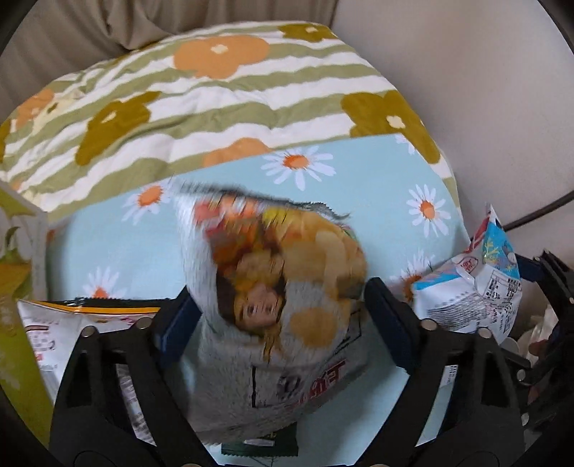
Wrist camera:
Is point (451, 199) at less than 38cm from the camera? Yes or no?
yes
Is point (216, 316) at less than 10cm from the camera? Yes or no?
yes
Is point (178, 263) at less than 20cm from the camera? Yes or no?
yes
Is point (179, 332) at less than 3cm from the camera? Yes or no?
no
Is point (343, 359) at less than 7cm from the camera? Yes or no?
no
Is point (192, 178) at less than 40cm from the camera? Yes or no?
yes
